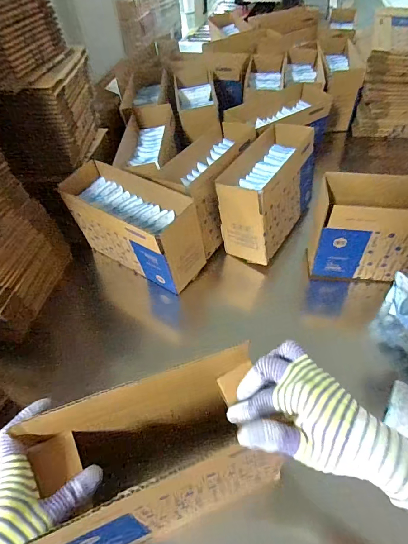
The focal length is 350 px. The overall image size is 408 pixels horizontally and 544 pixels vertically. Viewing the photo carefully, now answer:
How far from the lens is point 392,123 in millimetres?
958

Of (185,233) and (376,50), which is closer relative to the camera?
(185,233)

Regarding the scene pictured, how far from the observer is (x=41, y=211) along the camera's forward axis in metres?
0.629

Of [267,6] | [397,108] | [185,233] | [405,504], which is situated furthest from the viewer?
[267,6]

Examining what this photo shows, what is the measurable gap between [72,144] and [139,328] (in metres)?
0.417

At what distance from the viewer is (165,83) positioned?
0.893 metres

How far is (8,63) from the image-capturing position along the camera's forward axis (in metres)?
0.524

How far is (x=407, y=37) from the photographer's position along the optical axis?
869mm

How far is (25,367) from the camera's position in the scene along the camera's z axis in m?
0.580

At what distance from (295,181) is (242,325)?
1.067 feet

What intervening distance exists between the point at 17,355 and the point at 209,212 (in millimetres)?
407

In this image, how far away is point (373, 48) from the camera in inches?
33.73

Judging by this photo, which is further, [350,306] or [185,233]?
[350,306]

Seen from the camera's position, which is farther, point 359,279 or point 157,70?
point 157,70

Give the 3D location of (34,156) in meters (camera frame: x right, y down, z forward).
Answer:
(-0.283, -0.192, 0.587)

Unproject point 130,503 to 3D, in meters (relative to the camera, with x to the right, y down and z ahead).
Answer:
(-0.059, 0.184, 0.280)

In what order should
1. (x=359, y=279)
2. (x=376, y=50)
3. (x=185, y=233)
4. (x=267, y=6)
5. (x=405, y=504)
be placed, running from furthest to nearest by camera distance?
(x=267, y=6)
(x=376, y=50)
(x=359, y=279)
(x=185, y=233)
(x=405, y=504)

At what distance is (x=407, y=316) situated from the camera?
0.556 meters

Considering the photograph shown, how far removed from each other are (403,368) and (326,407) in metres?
0.402

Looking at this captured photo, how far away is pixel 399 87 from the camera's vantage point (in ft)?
2.929

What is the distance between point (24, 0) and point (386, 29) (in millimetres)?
856

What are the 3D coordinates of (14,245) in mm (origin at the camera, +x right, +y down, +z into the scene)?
(-310, -43, 575)

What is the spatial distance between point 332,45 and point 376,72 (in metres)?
0.220
